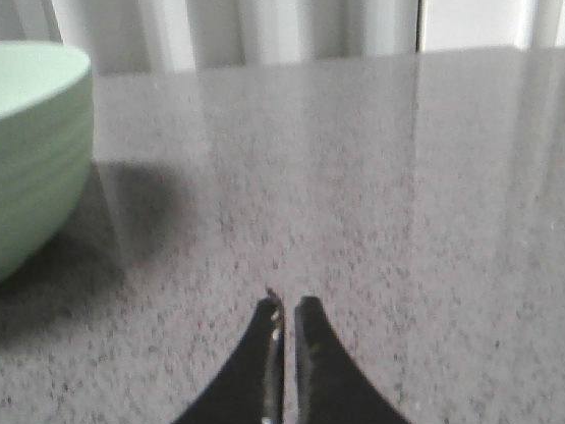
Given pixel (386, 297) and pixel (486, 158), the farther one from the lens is pixel (486, 158).
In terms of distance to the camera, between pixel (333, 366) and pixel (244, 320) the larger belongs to pixel (244, 320).
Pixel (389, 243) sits 0.267 m from the camera.
